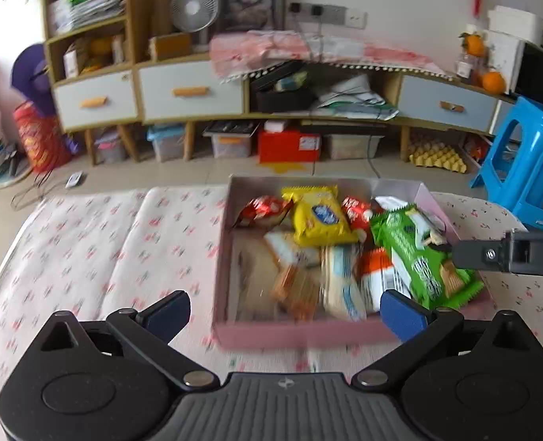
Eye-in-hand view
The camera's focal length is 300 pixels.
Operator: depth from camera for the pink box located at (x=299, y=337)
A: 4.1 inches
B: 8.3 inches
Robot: B
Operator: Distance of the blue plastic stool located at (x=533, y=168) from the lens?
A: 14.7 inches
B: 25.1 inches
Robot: B
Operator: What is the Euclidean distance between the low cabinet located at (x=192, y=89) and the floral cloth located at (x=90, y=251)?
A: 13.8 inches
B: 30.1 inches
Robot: B
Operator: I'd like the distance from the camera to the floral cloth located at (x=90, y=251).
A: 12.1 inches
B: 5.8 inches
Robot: A
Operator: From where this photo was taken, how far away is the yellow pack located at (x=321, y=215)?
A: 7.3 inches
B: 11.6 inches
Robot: B
